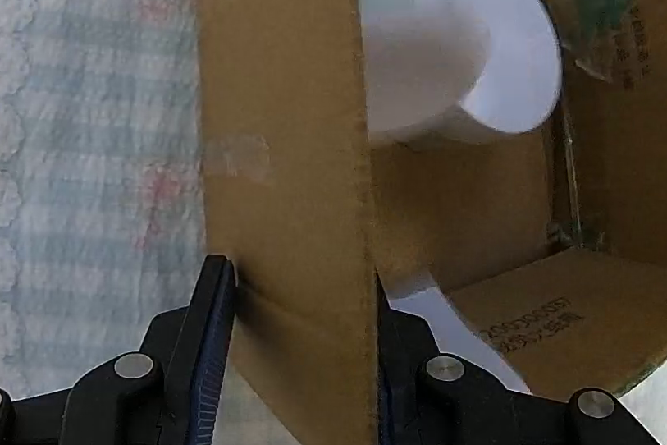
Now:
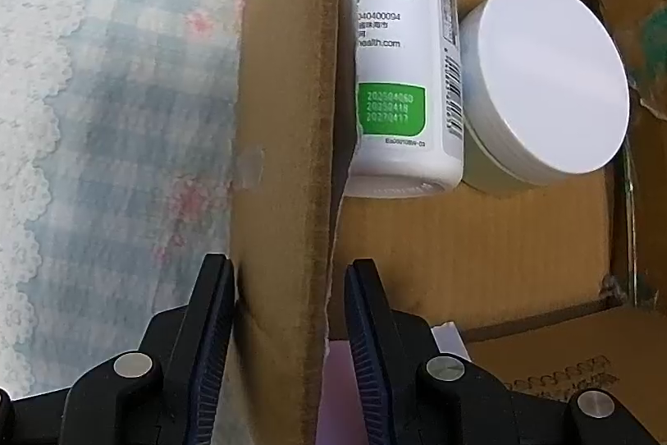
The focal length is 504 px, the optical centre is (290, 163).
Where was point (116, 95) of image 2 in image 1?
[76, 88]
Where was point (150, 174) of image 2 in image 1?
[121, 167]
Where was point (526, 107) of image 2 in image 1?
moved
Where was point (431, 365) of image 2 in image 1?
on the gripper
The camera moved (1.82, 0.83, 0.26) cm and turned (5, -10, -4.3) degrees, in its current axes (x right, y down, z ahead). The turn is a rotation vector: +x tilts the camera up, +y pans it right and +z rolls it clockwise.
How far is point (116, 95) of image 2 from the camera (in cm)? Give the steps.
In image 1: (76, 88)
Lens distortion: too large to triangulate
Depth by eye ≈ 15.8 cm
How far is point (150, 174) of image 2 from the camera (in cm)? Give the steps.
In image 1: (121, 167)
Lens distortion: too large to triangulate
Depth by eye ≈ 15.7 cm
